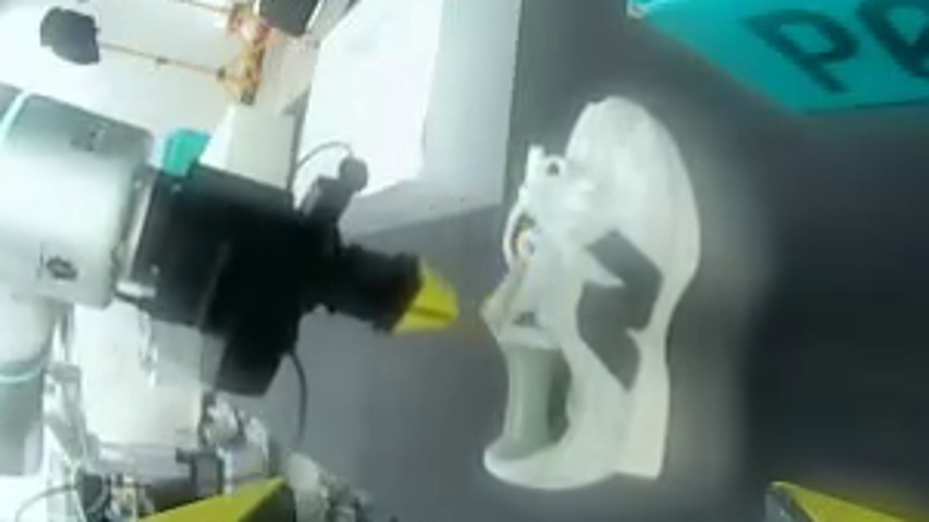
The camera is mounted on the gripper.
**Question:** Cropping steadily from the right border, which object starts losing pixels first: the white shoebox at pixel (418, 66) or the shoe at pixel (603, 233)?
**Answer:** The shoe

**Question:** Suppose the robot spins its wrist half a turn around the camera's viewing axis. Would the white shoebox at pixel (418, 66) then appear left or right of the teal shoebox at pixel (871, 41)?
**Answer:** Right

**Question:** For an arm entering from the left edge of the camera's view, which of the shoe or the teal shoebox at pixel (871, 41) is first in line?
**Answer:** The shoe

